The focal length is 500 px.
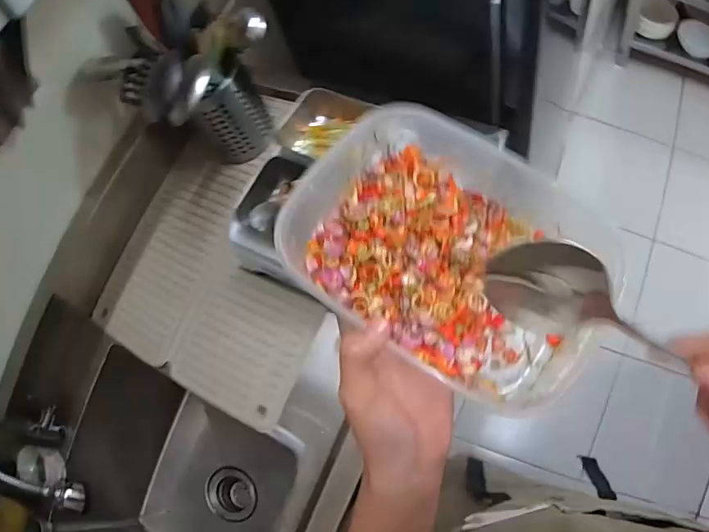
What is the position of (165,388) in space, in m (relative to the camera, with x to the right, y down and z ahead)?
(-0.421, 0.264, 1.023)

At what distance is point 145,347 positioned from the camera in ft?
2.495

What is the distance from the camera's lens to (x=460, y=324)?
1.064 ft

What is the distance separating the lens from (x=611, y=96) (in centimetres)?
159.6

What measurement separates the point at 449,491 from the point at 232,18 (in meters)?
0.738

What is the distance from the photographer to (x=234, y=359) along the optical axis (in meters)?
0.734

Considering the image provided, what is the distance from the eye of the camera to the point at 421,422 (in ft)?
0.997

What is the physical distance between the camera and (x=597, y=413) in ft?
4.113

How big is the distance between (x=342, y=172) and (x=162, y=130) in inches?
25.67

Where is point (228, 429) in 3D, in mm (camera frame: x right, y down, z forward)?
(-269, 334, 980)

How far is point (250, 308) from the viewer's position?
0.758 m

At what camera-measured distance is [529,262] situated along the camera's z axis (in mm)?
183

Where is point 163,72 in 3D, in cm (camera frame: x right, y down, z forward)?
(-24.8, -23.3, 56.3)

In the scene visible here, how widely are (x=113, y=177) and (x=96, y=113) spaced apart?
11.5cm

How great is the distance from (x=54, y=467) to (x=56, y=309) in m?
0.268

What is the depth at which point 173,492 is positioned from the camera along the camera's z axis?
38.48 inches
